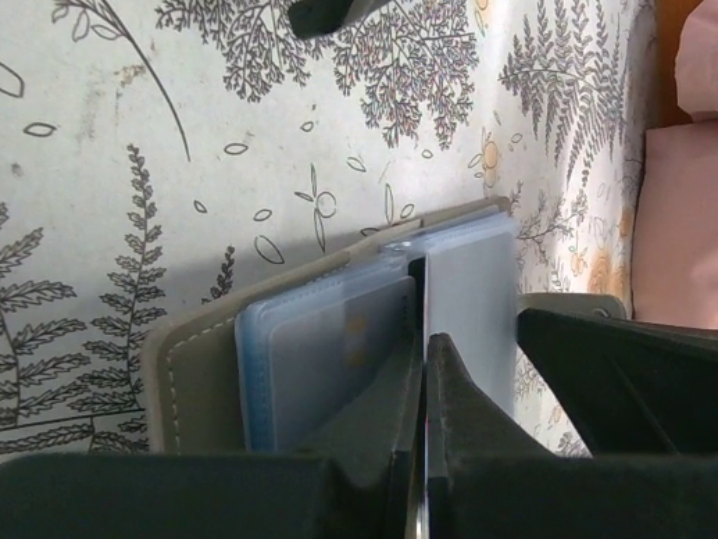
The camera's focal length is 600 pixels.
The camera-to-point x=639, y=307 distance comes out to 372 millimetres.
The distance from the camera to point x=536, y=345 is 209 millimetres.
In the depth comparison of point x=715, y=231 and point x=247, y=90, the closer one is point x=247, y=90.
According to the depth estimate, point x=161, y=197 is 116 millimetres from the camera.
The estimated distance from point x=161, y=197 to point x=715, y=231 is 309 millimetres.
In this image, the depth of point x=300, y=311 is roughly 118 millimetres.
